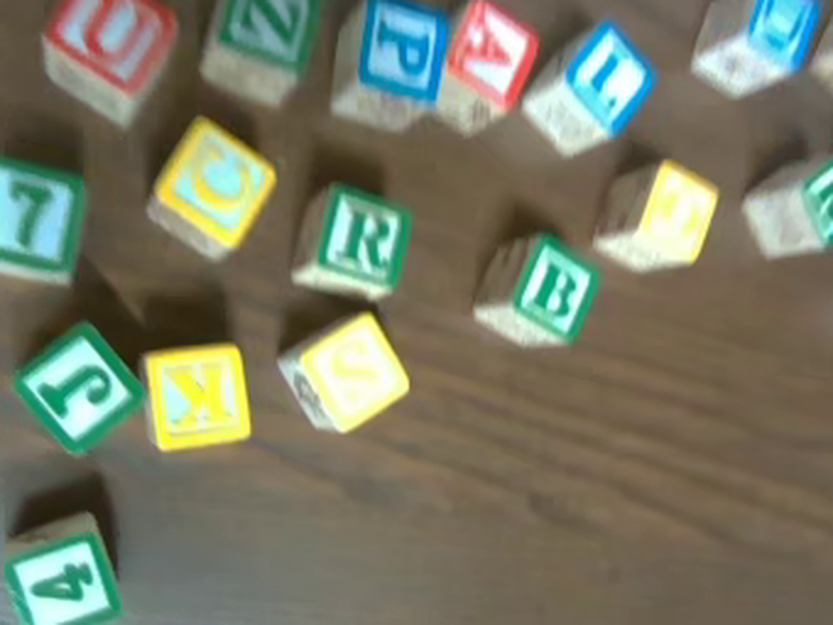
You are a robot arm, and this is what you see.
[request] I'm about to grab the yellow cube at (202, 415). How wide is it?
[reply] 3.1 centimeters.
[request] Between the yellow cube at (202, 415) and the blue-lettered cube at (393, 45), how far is it?
[reply] 13.9 centimeters.
